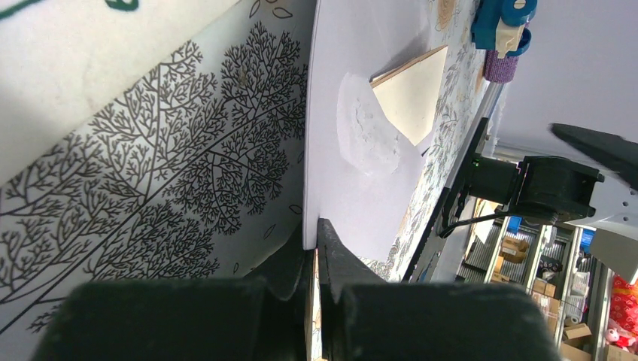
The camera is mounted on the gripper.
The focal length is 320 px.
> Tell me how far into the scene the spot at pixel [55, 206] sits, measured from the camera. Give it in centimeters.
6.6 centimeters
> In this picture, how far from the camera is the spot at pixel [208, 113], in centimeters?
9.1 centimeters
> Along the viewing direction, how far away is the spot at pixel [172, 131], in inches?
3.3 inches
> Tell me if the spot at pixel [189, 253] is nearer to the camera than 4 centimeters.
no
